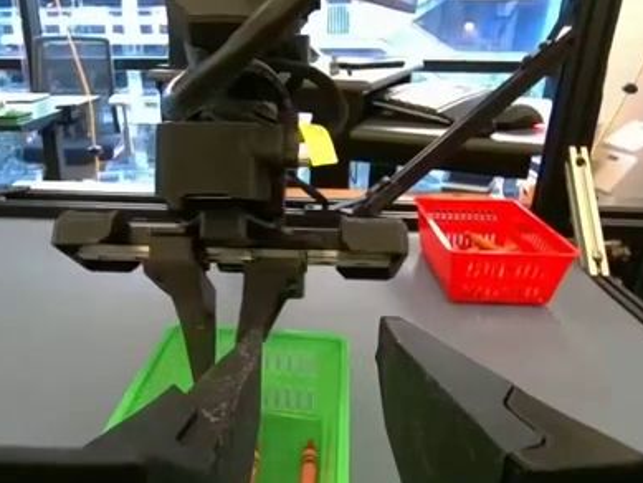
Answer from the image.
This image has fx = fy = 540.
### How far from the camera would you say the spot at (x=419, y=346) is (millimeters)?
89

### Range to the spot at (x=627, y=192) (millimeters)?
2950

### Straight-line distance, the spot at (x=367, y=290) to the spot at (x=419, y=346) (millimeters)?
430

